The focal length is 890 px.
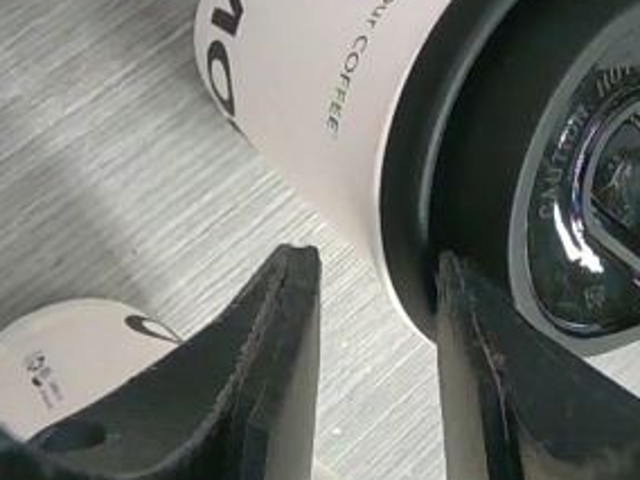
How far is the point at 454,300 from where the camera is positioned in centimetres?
11.7

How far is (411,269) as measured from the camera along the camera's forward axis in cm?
15.0

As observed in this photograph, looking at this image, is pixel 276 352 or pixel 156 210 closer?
pixel 276 352

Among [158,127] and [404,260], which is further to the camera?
[158,127]

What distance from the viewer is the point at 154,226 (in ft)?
0.839

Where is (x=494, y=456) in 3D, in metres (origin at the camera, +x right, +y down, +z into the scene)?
(0.015, 0.018, 0.075)

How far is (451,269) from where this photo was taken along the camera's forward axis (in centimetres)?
12.9

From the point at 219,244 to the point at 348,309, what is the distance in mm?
59

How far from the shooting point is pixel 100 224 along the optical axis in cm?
24.7

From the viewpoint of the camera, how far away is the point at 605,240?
15.7cm

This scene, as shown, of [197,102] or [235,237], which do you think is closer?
[197,102]

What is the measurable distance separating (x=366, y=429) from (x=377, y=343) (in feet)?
0.120

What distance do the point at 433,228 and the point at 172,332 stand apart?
0.117 m

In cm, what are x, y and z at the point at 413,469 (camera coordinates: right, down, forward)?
(3.8, 9.1, 36.0)

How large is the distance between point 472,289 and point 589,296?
0.169 feet

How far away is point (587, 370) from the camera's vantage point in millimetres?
91

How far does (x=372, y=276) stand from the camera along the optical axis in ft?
1.005
